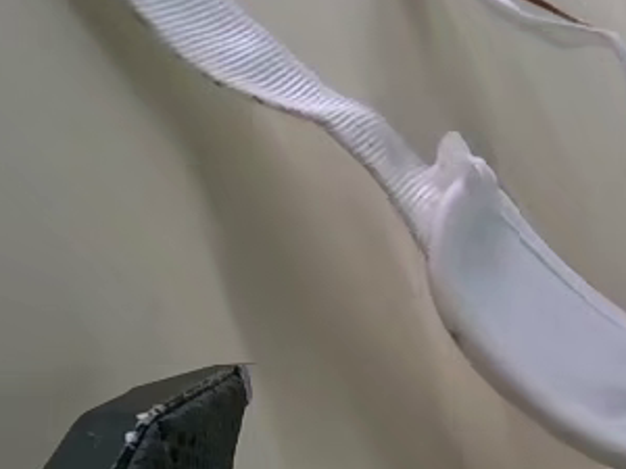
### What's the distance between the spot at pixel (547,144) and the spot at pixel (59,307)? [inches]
6.4 inches or so.

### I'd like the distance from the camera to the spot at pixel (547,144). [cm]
It's about 23.4 centimetres away.

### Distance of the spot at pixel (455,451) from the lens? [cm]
14.8 centimetres, roughly.

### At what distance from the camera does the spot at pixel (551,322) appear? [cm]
Its depth is about 11.9 centimetres.

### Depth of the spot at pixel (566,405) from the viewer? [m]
That's 0.107 metres.

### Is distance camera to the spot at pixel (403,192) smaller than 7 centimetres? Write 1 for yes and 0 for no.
0

